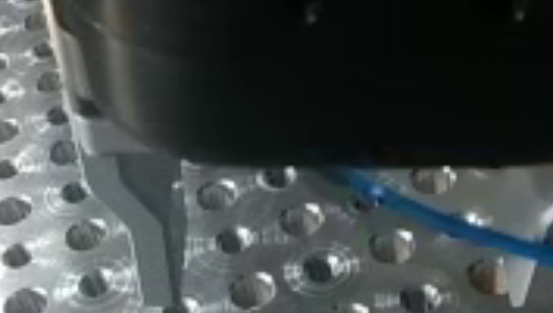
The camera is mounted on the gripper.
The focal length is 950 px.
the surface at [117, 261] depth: 191 mm
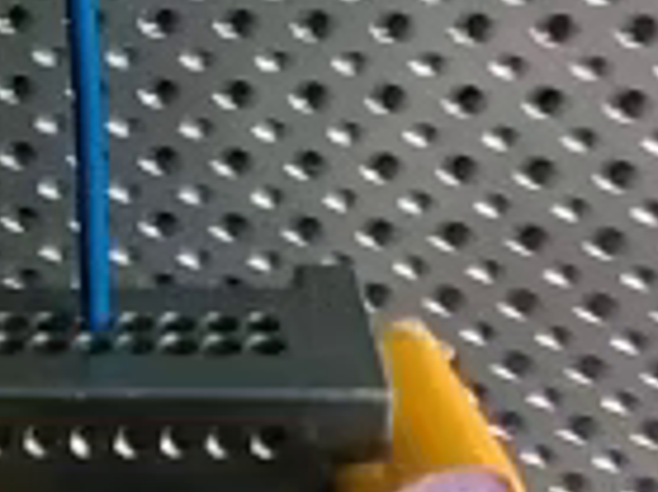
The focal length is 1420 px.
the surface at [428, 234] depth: 397 mm
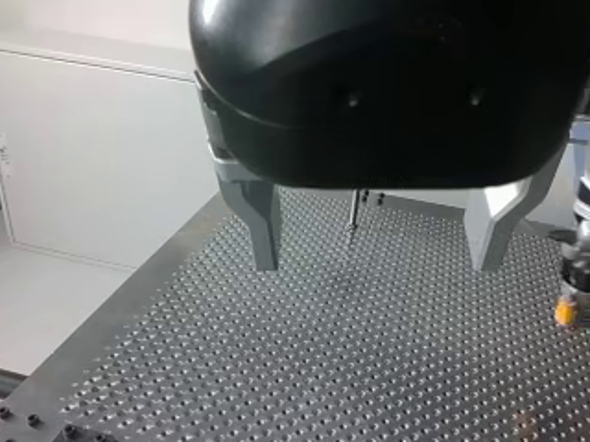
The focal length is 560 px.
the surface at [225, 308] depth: 711 mm
